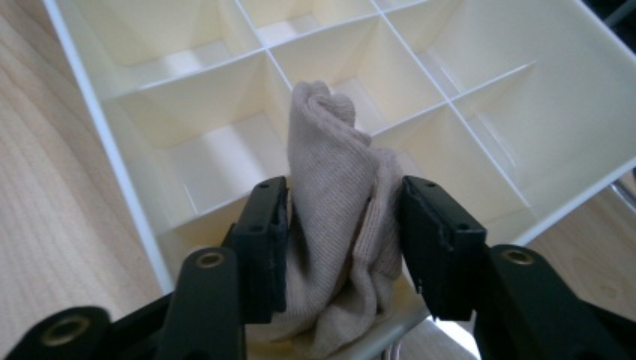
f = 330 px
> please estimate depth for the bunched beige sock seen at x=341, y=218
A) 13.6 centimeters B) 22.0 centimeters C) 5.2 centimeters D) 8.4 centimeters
D)
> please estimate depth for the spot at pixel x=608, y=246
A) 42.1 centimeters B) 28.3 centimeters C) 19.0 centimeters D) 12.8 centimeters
C)
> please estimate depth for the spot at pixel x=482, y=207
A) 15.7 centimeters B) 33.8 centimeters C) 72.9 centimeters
A)
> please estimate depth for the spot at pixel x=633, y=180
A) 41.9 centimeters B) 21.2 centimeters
B)
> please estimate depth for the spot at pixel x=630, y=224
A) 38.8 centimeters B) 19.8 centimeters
B)
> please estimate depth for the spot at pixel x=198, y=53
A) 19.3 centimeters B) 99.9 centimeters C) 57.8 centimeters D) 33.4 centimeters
A)
